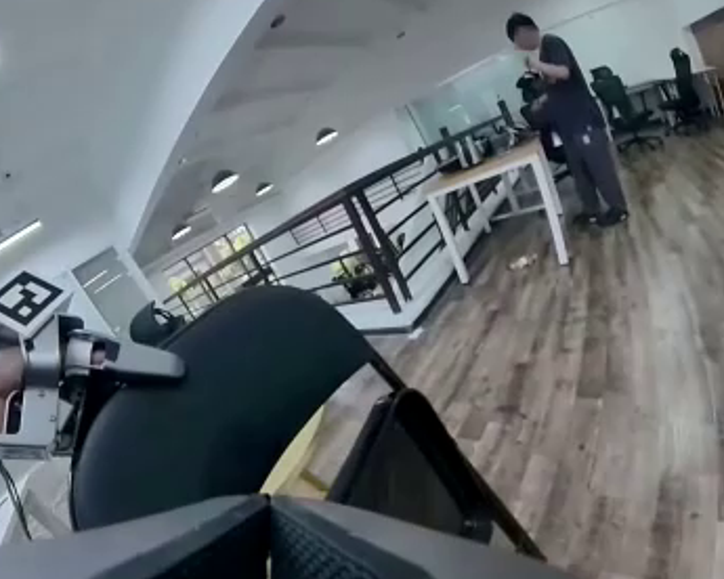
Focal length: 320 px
**Question:** Would you say pixel (17,368) lies more than 0.3 feet from where the camera is? Return a boolean.
**Answer:** True

**Question:** Would you say pixel (540,368) lies more than 2 feet from where the camera is? Return a boolean.
**Answer:** True

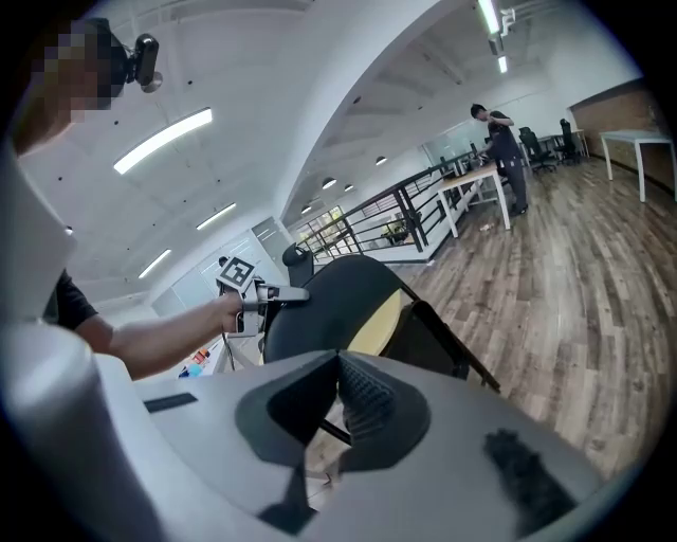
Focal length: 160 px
**Question:** Would you say pixel (289,155) lies more than 20 feet from where the camera is? Return a boolean.
**Answer:** False

**Question:** Would you say pixel (194,263) lies more than 28 feet from where the camera is? Return a boolean.
**Answer:** False

